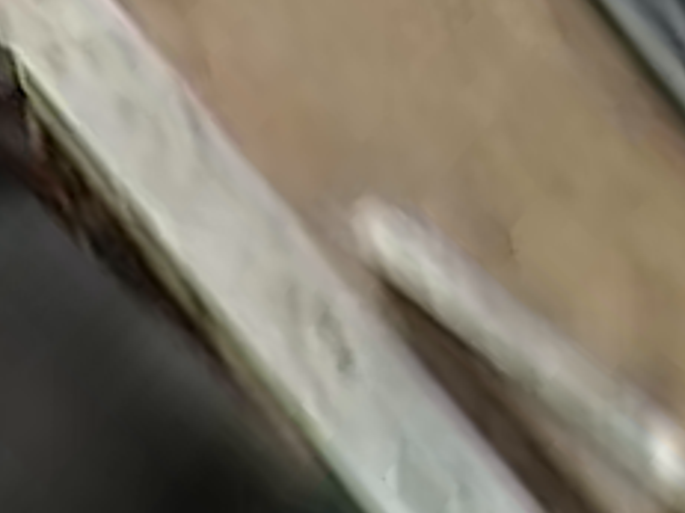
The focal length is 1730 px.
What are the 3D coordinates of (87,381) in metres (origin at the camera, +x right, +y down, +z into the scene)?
(-0.043, 0.021, 0.298)

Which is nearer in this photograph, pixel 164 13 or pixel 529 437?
pixel 529 437

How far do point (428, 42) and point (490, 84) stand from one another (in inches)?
1.19

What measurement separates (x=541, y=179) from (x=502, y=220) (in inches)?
0.94

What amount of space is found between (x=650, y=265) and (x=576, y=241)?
31mm

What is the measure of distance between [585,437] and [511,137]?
0.138 m

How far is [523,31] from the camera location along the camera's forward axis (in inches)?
27.50

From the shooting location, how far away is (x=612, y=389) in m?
0.612

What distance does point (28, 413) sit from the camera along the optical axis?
0.288 m

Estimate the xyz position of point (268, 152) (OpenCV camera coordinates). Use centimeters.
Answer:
(-2.9, -4.1, 68.0)

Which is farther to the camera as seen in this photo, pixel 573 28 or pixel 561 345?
pixel 573 28

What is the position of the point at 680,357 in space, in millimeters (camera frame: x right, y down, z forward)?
(130, 39, 658)

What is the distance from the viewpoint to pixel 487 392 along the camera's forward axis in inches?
24.95

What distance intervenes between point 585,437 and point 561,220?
103mm

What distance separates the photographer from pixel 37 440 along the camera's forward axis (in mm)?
286

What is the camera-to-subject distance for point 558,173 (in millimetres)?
687

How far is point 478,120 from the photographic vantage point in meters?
0.699

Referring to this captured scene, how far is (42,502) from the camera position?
28.1 cm

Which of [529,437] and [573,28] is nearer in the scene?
[529,437]

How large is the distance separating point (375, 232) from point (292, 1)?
4.66 inches

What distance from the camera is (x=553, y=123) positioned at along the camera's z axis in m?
0.690
